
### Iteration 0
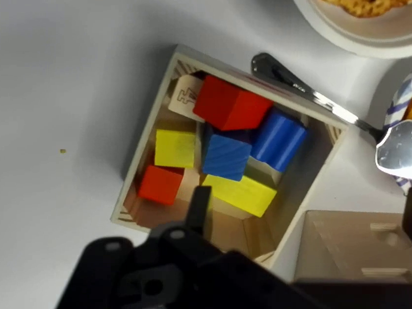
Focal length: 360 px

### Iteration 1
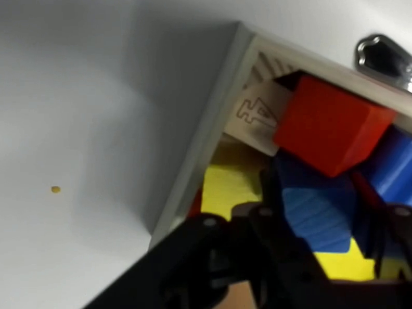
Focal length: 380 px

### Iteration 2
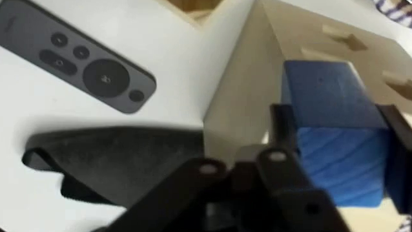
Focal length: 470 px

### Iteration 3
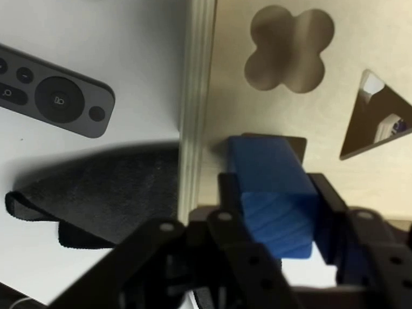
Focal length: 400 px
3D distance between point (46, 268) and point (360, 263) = 36.5 cm
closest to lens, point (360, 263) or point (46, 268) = Point (360, 263)
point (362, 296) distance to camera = 9.4 cm
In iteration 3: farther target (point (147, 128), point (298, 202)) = Point (147, 128)
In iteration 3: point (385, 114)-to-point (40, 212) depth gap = 14.1 cm
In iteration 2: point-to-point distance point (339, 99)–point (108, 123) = 31.6 cm
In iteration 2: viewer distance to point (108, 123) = 45.1 cm
